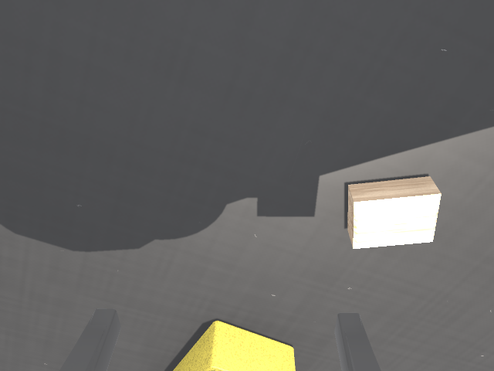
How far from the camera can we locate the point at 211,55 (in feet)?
0.526

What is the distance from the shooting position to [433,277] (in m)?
0.234

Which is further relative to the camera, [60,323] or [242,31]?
[60,323]

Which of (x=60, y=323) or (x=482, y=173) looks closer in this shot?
(x=482, y=173)

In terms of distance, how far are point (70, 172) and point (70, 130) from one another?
2.3cm

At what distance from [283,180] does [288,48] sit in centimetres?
6.4

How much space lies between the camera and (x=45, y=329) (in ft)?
0.880

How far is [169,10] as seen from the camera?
151mm

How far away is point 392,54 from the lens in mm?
159

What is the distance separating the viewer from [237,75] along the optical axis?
0.165m

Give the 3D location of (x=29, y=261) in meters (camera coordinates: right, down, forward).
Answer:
(-0.126, 0.044, 0.230)

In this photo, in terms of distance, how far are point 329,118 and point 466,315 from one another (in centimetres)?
17.2

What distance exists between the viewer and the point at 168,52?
0.525 ft

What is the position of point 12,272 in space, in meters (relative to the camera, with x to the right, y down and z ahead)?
(-0.140, 0.052, 0.236)

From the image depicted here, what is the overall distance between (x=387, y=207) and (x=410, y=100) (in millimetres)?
48

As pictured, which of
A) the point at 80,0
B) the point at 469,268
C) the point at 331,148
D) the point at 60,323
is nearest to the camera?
the point at 80,0

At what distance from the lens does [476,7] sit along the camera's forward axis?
0.487 feet

